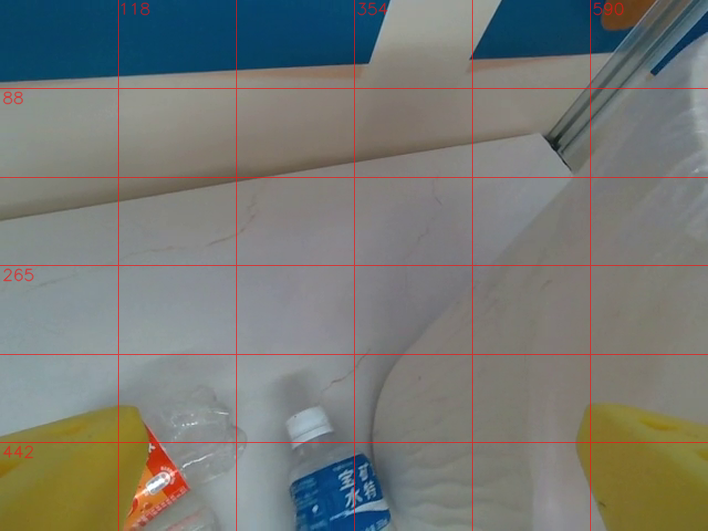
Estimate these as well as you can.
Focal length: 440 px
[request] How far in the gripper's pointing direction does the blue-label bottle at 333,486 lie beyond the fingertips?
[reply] 0.115 metres
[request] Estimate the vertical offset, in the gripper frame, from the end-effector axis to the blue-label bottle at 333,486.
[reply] 0.171 metres down
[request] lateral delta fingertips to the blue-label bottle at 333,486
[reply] 0.016 metres to the left
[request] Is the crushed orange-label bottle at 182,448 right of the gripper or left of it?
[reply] left
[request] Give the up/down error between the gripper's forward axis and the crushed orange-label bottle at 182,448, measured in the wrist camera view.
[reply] 0.147 metres down
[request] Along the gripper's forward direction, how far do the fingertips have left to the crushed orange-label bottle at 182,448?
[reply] 0.123 metres
